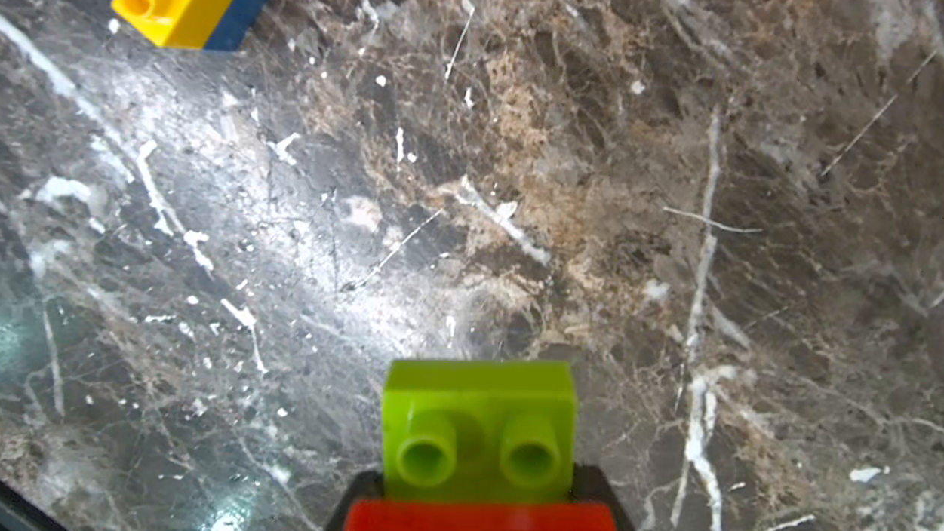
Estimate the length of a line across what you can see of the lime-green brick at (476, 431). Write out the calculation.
Actual span ≈ 3.1 cm
Opposite edges: (382, 431), (575, 432)
Span in the image = √((575 - 382)² + (432 - 431)²) = 193 px
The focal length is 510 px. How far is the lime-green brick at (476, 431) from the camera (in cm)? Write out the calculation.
Distance = focal length × actual span / span in the image = 510 × 3.1 / 193 = 8.2 cm
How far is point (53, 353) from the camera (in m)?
0.20
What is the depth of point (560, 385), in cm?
8.5
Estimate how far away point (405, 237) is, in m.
0.18
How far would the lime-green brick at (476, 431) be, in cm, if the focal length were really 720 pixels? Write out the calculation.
Distance = focal length × actual span / span in the image = 720 × 3.1 / 193 = 11.6 cm
